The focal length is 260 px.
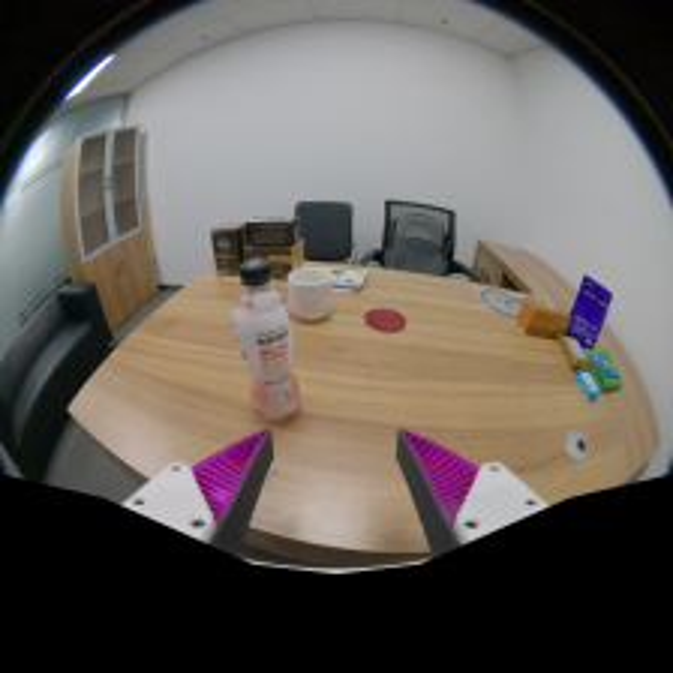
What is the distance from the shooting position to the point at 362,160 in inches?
58.46

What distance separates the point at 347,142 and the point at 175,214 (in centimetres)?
159.2

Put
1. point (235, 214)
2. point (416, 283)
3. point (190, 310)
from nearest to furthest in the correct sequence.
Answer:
point (190, 310) → point (416, 283) → point (235, 214)

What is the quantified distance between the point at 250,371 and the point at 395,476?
0.693 ft

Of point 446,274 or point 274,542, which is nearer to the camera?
point 274,542

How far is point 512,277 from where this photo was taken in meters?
0.934

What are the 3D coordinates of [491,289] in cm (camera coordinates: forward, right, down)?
(73.2, 49.6, -14.7)

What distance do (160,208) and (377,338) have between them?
2.471m

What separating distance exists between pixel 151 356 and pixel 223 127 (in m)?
1.966

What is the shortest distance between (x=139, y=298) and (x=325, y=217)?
1.898 metres

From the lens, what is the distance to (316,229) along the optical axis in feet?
5.069

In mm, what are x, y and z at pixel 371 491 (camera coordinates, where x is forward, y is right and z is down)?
(260, 39, 178)

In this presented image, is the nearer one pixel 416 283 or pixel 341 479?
pixel 341 479

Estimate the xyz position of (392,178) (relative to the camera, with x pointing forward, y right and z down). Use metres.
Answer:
(1.531, 0.375, -1.067)

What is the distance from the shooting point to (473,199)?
1.491 metres

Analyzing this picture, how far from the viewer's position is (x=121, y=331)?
65.39 inches

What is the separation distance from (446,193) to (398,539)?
1.905 metres

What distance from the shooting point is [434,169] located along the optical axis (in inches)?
56.46

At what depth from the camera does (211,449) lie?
0.291 m

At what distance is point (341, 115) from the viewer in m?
1.298

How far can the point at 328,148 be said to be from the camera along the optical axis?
146.0 centimetres

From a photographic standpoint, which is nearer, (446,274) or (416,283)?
(416,283)

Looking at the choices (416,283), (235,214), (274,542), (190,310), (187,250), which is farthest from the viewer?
(187,250)
